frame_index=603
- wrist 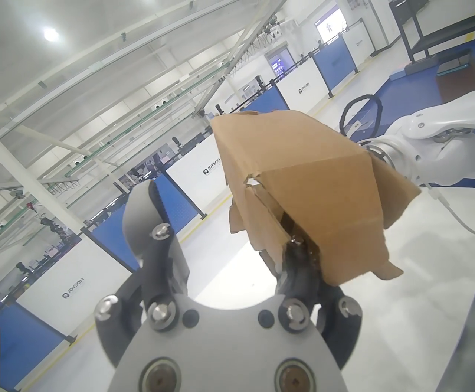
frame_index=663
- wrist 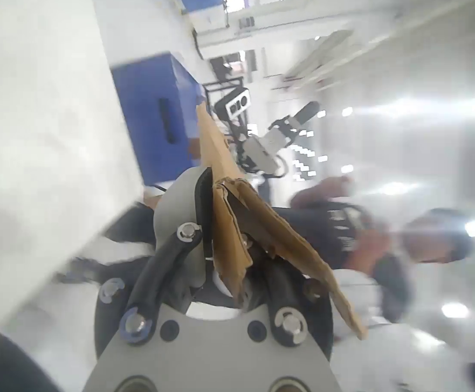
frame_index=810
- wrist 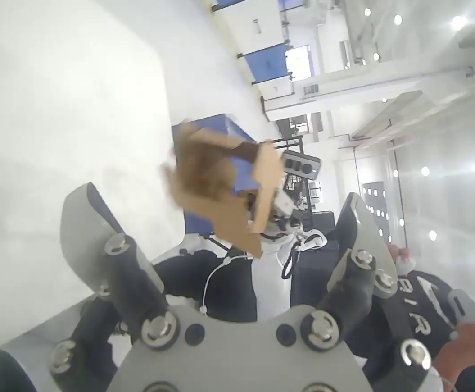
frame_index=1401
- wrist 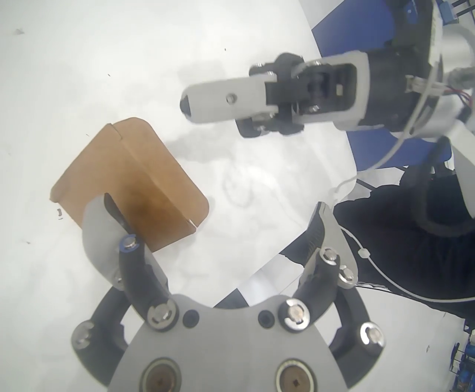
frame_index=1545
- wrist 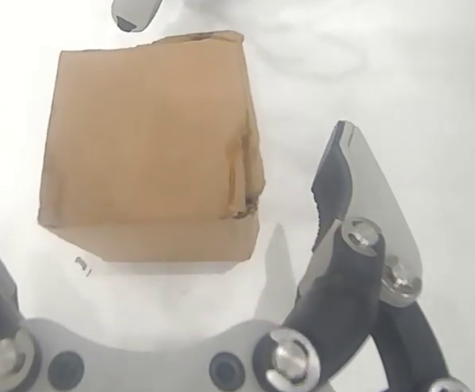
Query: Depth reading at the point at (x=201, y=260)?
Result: I'd say 0.20 m.
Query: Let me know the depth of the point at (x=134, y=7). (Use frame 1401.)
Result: About 0.21 m from the camera.
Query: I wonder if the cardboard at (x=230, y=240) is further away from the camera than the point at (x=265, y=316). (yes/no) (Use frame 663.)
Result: yes
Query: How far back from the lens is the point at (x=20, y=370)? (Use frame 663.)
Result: Estimated at 0.45 m.
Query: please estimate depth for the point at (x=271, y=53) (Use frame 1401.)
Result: Roughly 0.31 m.
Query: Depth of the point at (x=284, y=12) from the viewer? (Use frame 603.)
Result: 4.94 m or so.
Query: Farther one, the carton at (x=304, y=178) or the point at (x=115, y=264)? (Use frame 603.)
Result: The point at (x=115, y=264) is more distant.
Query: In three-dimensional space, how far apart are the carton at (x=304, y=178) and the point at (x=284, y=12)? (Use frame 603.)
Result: I get 7.48 m.
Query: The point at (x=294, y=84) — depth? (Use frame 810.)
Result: I'd estimate 5.82 m.
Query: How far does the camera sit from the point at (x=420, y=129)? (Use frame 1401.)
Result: 0.11 m, roughly.
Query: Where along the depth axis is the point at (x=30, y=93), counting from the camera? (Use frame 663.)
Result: Close to 0.27 m.
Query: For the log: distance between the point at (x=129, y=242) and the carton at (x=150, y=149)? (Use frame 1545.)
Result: They're about 0.04 m apart.
